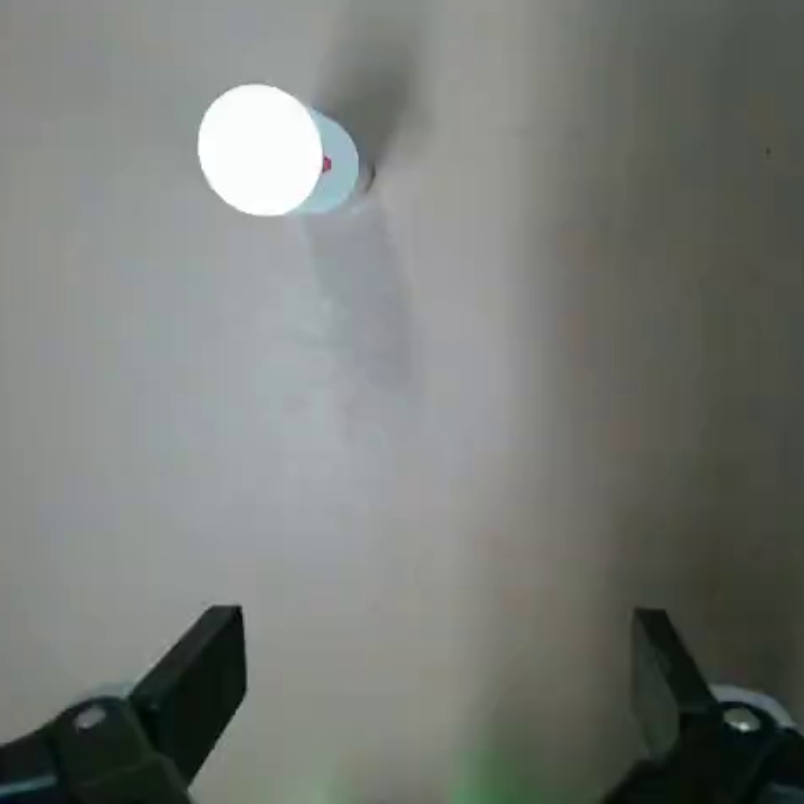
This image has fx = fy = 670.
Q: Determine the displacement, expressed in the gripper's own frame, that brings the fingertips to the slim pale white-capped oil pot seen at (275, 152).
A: 0.091 meters to the left, 0.149 meters up, 0.176 meters forward
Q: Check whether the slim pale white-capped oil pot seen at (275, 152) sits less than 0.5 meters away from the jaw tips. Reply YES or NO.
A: YES
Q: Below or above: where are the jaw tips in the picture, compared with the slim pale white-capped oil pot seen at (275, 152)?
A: below
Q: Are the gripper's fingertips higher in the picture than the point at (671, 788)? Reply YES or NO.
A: YES
